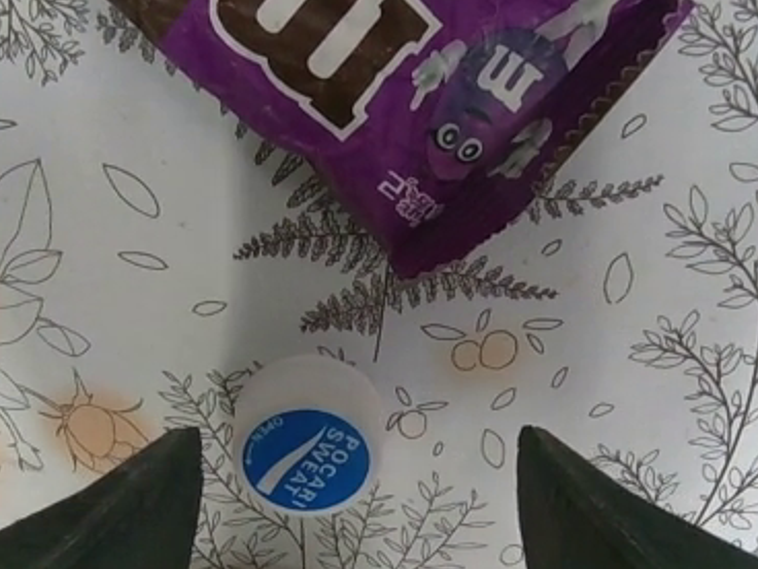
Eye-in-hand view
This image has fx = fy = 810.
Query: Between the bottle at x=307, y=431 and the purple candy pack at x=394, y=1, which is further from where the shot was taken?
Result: The bottle.
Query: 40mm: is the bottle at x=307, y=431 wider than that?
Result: No.
